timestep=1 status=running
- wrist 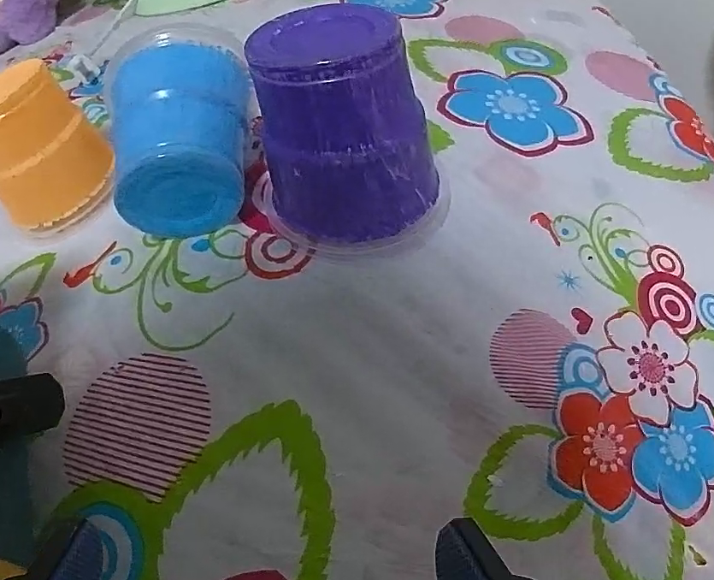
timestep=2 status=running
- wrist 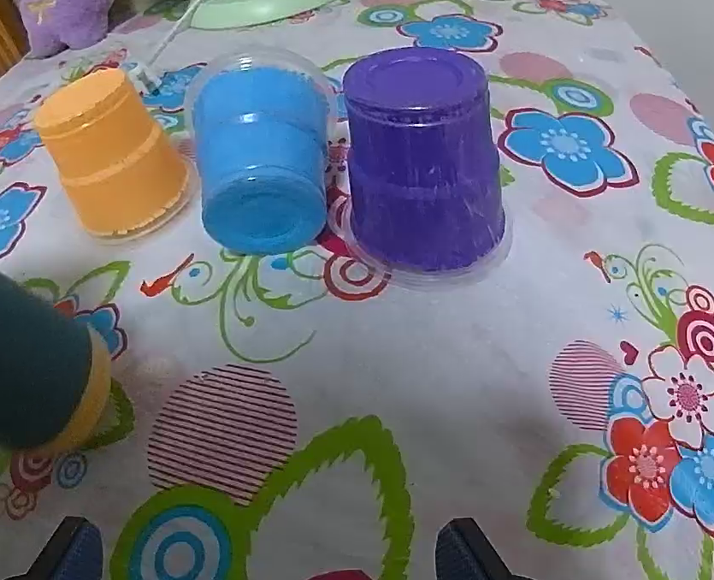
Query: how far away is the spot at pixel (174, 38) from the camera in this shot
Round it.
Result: approx. 19 inches
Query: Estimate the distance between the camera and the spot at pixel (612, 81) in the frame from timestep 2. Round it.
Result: approx. 13 inches
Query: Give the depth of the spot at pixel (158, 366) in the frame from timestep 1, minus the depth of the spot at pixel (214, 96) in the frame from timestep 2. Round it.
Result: -2 inches
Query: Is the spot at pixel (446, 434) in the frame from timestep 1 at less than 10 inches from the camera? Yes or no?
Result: yes
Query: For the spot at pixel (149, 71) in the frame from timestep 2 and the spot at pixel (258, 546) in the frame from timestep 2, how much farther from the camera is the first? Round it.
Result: approx. 10 inches
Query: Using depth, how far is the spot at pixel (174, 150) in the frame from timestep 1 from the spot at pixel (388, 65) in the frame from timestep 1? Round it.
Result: approx. 3 inches
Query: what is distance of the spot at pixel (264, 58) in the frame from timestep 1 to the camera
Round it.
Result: approx. 6 inches
